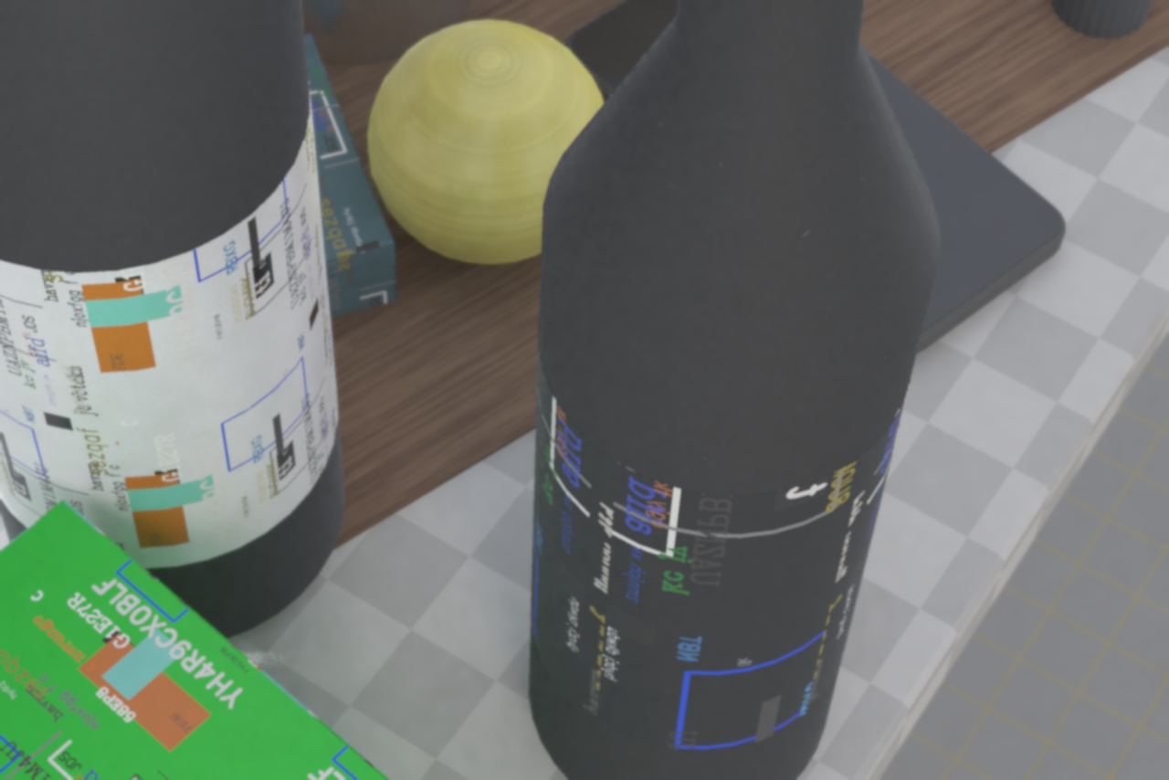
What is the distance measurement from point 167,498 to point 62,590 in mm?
35

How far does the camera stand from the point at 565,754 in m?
0.593

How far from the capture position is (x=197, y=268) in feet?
1.637

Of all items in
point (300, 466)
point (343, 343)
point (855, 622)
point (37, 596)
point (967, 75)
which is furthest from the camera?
point (967, 75)

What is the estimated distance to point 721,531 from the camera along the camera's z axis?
1.586 feet

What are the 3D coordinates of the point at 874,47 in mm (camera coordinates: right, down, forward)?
(88, -104, 743)

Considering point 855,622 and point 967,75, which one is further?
point 967,75

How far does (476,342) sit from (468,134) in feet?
0.211

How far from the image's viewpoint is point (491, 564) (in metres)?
0.636

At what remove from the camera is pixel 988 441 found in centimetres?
66.3

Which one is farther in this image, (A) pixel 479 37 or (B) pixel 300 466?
(A) pixel 479 37

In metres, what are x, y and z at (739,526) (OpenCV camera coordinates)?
(0.031, 0.027, 0.482)

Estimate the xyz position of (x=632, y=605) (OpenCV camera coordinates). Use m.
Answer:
(0.010, 0.045, 0.515)

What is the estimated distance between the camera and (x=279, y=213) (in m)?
0.510

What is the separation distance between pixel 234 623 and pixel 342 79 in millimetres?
190

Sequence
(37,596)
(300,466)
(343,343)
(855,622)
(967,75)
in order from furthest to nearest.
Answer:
(967,75)
(343,343)
(855,622)
(300,466)
(37,596)

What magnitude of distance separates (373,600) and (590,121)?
0.677 ft

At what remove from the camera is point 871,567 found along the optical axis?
639 mm

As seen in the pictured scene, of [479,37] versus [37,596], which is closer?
[37,596]

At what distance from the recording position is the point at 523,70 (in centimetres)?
64.5

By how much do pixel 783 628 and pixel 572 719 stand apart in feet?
0.245

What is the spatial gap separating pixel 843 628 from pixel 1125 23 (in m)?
0.274

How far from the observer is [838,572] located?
517mm
